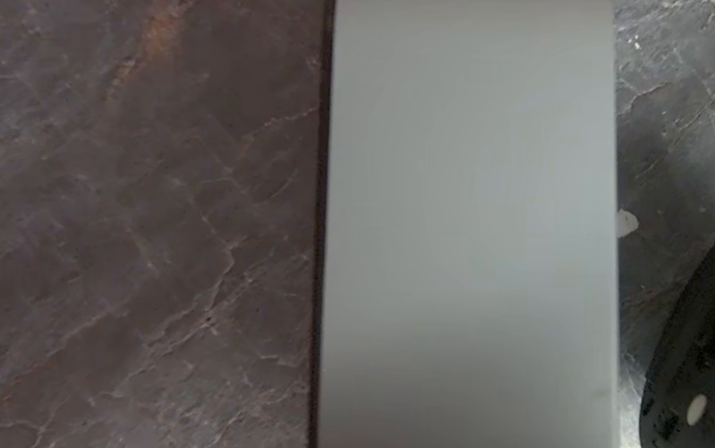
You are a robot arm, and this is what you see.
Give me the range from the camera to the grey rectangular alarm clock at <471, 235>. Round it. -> 8 centimeters
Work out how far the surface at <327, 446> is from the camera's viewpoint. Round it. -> 8 centimeters
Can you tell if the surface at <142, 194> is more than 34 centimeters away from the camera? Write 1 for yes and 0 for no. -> 0
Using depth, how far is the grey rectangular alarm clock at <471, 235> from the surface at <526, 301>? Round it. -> 1 centimeter
